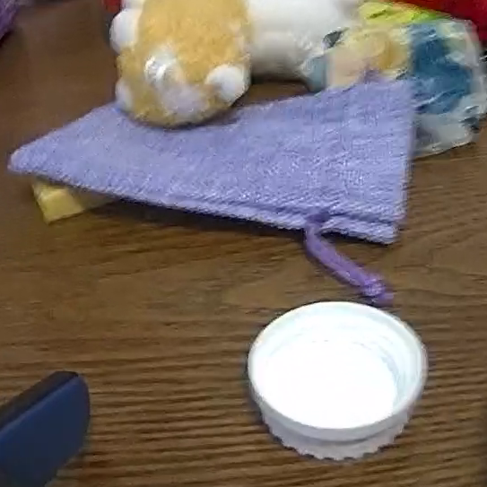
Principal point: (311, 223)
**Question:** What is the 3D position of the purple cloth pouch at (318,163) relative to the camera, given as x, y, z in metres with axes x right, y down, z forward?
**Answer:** (0.006, -0.017, 0.234)

